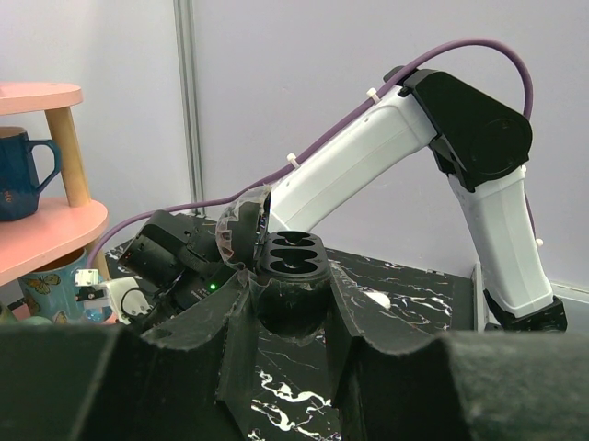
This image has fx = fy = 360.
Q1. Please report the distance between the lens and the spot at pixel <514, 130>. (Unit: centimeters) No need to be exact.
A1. 31 cm or so.

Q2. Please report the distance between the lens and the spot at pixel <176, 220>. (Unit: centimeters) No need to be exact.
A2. 38 cm or so.

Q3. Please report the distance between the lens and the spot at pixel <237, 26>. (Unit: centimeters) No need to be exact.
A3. 79 cm or so.

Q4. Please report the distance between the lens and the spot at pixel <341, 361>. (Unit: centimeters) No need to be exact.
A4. 8 cm or so.

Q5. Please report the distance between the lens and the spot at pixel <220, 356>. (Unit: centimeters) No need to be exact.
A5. 6 cm or so.

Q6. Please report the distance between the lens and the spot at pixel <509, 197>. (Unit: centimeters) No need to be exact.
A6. 35 cm or so.

